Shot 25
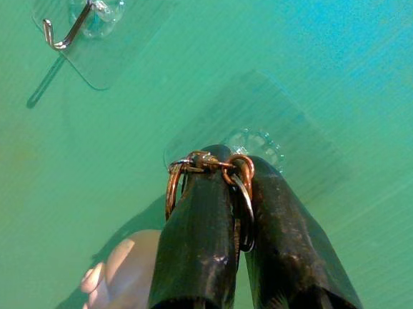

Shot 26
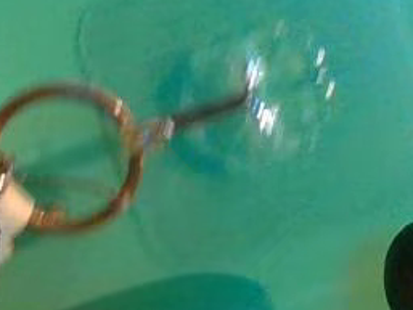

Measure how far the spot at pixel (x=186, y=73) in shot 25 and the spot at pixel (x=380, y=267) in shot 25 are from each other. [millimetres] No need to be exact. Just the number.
114
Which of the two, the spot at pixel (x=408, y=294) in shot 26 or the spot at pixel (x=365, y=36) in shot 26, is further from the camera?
spot at pixel (x=365, y=36) in shot 26
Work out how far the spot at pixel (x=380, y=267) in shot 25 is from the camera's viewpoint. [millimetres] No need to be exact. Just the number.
112
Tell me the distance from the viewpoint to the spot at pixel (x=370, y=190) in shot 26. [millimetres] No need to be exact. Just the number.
131
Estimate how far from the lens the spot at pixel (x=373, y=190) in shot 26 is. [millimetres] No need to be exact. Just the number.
131
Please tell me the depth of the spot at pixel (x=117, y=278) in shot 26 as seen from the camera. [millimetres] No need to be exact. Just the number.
131
